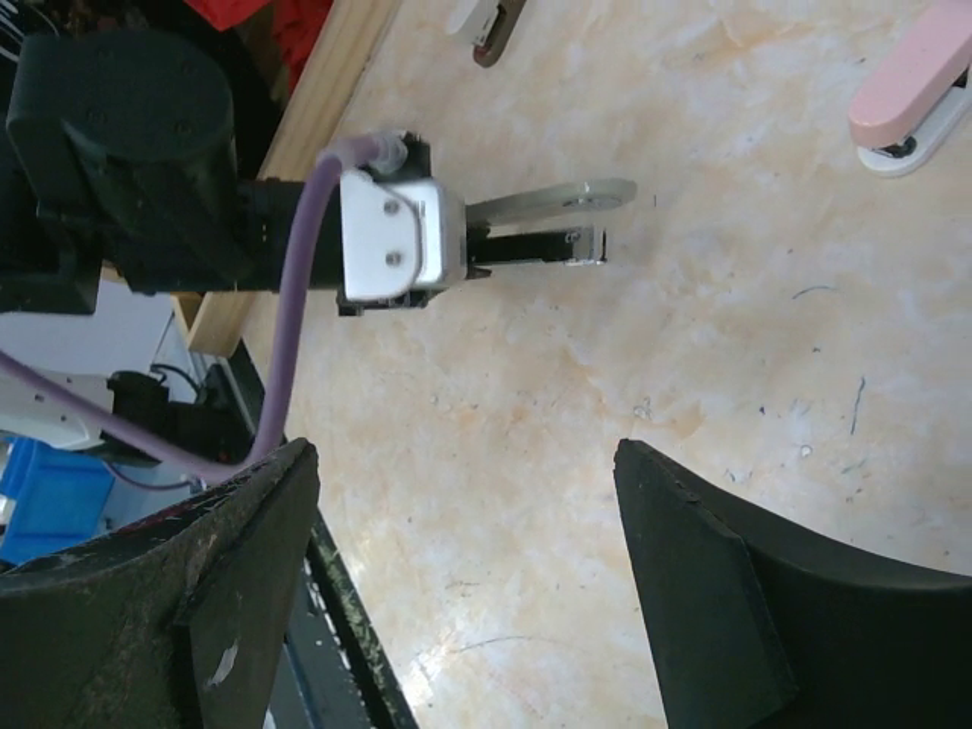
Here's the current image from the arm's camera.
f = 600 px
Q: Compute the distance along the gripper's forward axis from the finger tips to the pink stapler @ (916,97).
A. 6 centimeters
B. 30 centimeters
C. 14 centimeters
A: C
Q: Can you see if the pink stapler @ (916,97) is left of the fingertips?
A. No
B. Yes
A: A
